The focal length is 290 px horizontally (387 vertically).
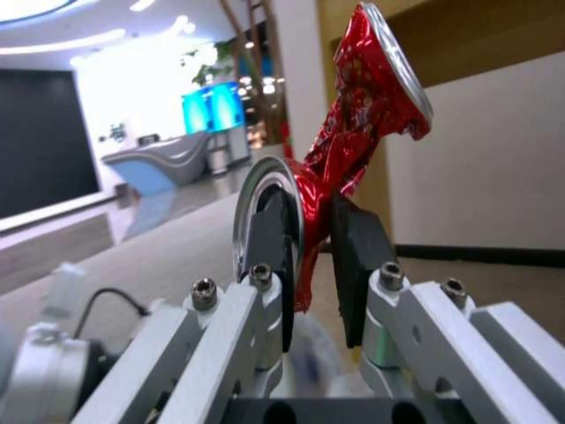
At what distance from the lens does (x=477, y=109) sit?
3.671 ft

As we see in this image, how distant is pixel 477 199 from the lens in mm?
1181

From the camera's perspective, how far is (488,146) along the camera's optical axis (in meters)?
1.123

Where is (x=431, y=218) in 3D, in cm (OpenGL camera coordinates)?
(66.5, -2.1, -129.1)

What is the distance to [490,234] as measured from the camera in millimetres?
1178

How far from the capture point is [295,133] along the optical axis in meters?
1.477

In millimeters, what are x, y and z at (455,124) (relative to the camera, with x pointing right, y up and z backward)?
(704, 271, -1167)

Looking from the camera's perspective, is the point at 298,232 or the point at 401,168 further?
the point at 401,168

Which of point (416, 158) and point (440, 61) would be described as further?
point (416, 158)

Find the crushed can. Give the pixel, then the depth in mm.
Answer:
(353, 129), 116 mm

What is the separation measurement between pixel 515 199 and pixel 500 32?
545mm

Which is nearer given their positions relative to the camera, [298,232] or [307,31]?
[298,232]

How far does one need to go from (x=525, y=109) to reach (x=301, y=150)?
90.0 cm

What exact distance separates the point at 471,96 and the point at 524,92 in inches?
6.44

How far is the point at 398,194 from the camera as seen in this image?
134.5 centimetres

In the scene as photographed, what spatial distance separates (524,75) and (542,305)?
60.7 cm

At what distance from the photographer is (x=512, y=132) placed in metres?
1.074

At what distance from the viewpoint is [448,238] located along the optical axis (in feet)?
4.158
